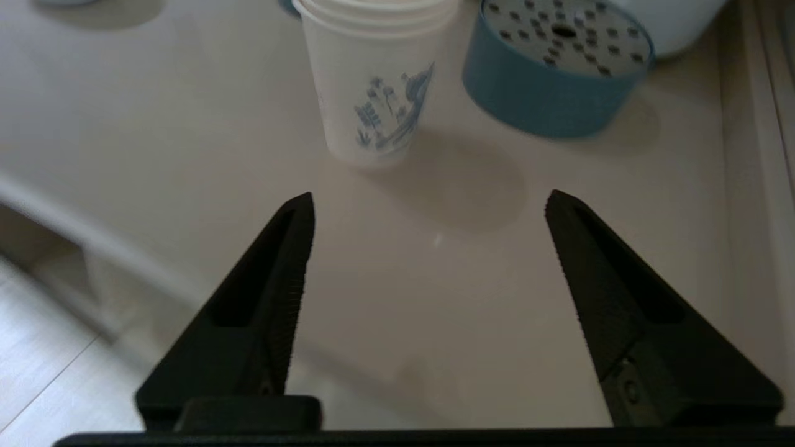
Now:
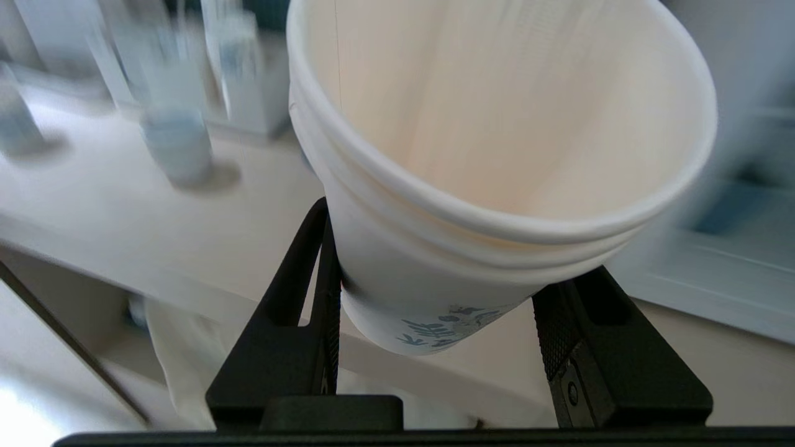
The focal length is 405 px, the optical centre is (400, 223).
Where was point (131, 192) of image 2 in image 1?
out of view
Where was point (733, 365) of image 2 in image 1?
out of view
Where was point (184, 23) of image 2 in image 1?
out of view
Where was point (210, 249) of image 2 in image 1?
[82, 124]
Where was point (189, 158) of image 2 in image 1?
out of view
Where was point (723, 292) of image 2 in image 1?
out of view
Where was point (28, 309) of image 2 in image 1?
out of view
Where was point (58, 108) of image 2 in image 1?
out of view
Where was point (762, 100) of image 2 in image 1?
out of view
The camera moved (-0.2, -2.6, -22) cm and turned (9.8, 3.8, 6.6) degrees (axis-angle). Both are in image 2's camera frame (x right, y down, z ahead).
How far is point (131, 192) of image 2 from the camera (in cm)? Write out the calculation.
In image 1: out of view, so can't triangulate
Depth ≈ 52.6 cm
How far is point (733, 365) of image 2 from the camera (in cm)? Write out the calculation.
In image 1: out of view, so can't triangulate
Depth ≈ 40.2 cm
